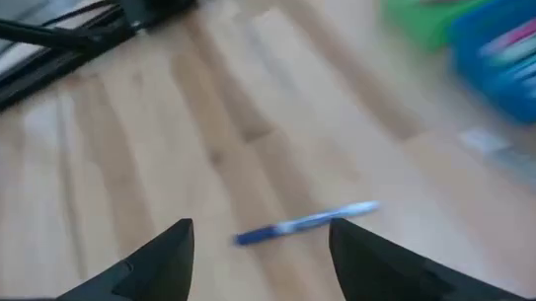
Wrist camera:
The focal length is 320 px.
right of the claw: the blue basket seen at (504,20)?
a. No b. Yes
b
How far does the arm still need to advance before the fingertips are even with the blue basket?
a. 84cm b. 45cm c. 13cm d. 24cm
d
